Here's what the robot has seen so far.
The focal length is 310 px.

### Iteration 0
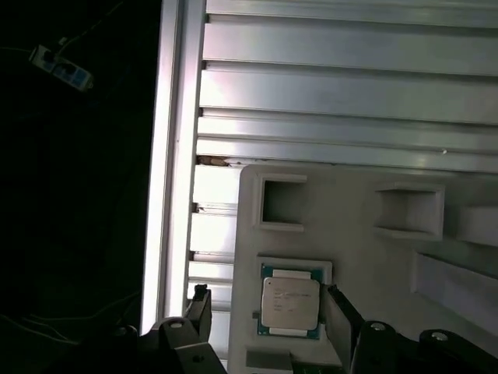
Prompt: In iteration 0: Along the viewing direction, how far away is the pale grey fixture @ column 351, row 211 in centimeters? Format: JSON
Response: {"estimate_cm": 24.5}


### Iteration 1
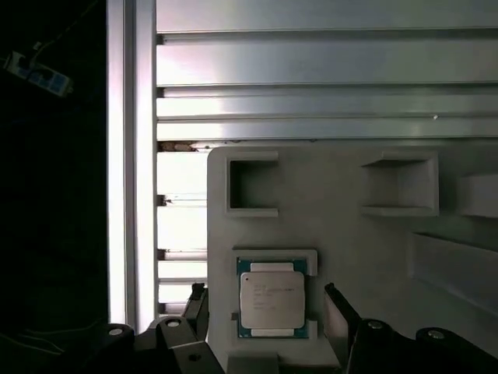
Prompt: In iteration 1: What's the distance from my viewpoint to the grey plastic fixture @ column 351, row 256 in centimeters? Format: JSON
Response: {"estimate_cm": 21.6}

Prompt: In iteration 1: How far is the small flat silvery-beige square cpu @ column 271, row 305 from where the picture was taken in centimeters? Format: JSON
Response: {"estimate_cm": 20.3}

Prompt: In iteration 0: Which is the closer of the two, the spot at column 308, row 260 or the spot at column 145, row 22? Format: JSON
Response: {"estimate": "spot at column 308, row 260"}

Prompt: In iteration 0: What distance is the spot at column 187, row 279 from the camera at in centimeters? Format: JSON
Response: {"estimate_cm": 25.6}

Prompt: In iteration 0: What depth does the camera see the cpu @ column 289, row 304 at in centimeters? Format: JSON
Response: {"estimate_cm": 23.1}

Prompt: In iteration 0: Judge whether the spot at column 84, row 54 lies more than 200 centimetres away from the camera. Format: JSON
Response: {"estimate": false}

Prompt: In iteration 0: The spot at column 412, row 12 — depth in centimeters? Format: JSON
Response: {"estimate_cm": 25.1}

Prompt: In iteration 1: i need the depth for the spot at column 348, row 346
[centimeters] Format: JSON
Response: {"estimate_cm": 11.0}

